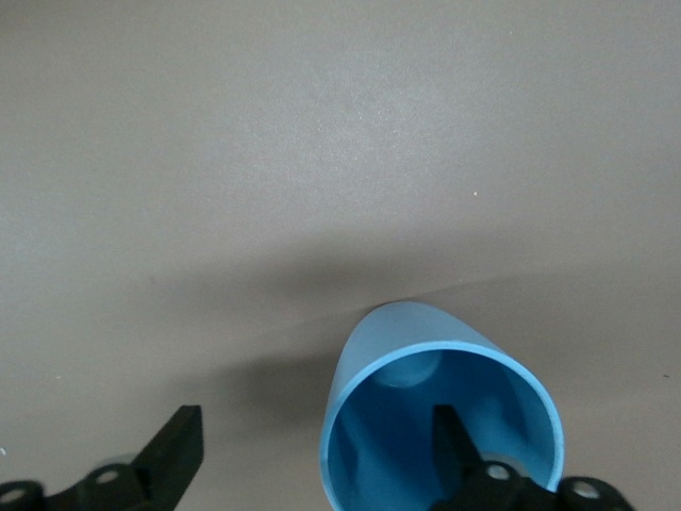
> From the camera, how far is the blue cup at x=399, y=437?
8.0 in
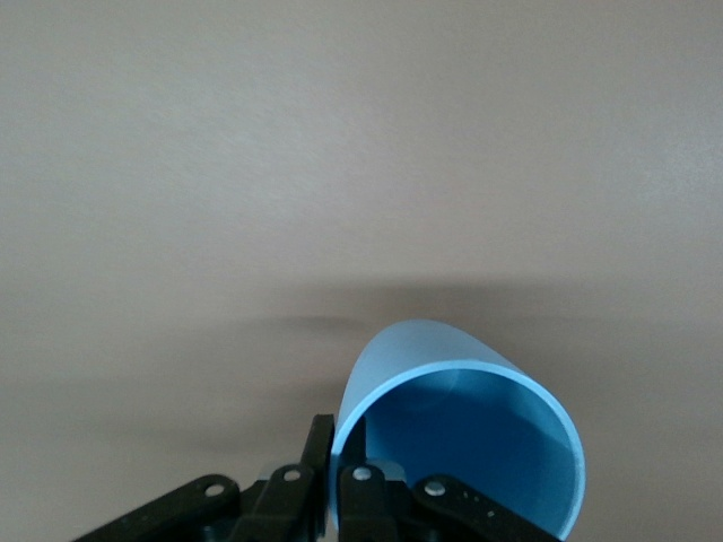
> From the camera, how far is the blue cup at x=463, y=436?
8.8 in
